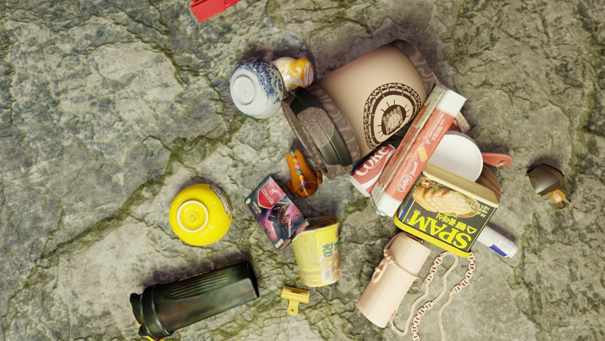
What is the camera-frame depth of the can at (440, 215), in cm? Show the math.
Edge pixels: (485, 166), (436, 245)
Physical span across the line of sight: about 15.5 cm
Apparent span = sqrt((485 - 436)^2 + (245 - 166)^2) = 93 px
Focal length: about 430 px
Depth = focal length * physical span / apparent span = 430 * 15.5 / 93 = 71.7 cm
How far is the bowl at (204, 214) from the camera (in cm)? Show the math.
Edge pixels: (168, 214), (232, 214)
Physical span across the line of sight: about 11.9 cm
Apparent span = 232 - 168 = 64 px
Depth = focal length * physical span / apparent span = 430 * 11.9 / 64 = 80.0 cm
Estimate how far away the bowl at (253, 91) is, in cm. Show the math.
Edge pixels: (257, 57), (257, 118)
Physical span across the line of sight: about 11.0 cm
Apparent span = 118 - 57 = 61 px
Depth = focal length * physical span / apparent span = 430 * 11.0 / 61 = 77.5 cm
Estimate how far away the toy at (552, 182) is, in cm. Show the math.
Edge pixels: (546, 164), (573, 210)
Physical span across the line of sight: about 9.6 cm
Apparent span = sqrt((573 - 546)^2 + (210 - 164)^2) = 53 px
Depth = focal length * physical span / apparent span = 430 * 9.6 / 53 = 77.9 cm
